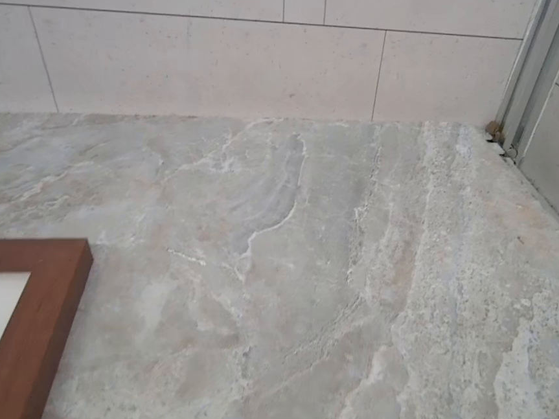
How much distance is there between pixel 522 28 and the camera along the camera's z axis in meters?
0.432

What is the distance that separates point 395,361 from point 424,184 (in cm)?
17.8

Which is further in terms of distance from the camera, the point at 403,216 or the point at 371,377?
the point at 403,216

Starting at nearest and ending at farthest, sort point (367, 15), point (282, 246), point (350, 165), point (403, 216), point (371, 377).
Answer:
point (371, 377)
point (282, 246)
point (403, 216)
point (350, 165)
point (367, 15)

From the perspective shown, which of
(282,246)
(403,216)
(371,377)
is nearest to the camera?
(371,377)

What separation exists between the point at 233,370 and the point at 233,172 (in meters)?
0.178

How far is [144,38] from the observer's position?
16.83 inches

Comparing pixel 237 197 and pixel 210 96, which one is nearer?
pixel 237 197

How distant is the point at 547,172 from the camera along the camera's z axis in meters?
0.425

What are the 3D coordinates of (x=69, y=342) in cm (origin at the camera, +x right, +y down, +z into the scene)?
(-10.4, 6.4, 22.3)

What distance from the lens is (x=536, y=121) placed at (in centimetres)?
44.2

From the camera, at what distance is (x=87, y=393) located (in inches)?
7.87

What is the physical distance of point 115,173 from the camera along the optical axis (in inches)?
13.83

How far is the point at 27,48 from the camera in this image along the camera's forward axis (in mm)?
429

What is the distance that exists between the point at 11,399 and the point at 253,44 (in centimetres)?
34.0

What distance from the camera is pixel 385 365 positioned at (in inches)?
8.42

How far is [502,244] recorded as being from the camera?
11.65 inches

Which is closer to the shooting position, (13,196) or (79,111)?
(13,196)

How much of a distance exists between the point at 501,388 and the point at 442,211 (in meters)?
0.150

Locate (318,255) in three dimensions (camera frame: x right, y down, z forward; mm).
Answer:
(26, 30, 281)

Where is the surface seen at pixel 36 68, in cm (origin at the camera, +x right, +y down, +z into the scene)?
(-21.3, -11.3, 43.5)

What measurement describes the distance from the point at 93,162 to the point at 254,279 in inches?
7.03

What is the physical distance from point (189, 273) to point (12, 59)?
0.952ft
